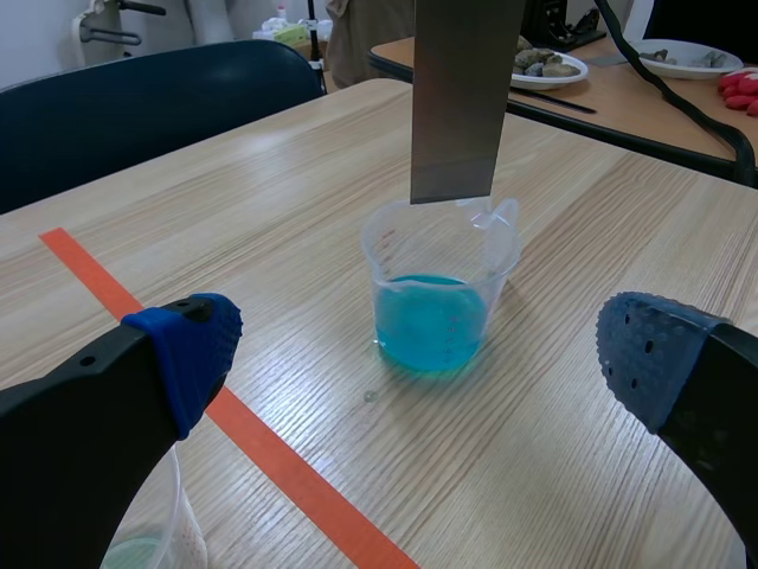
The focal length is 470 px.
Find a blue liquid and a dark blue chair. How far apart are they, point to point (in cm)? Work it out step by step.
Blue liquid: pixel (432, 324), depth ≈ 27.6 cm
Dark blue chair: pixel (143, 113), depth ≈ 55.9 cm
Difference across the image ≈ 39.7 cm
Depth difference = 55.9 - 27.6 = 28.3 cm
Distance = √(difference across the image² + depth difference²) = √(39.7² + 28.3²) = 48.8 cm
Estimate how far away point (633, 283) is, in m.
0.38
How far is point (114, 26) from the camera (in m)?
1.95
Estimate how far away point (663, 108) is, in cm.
65.2
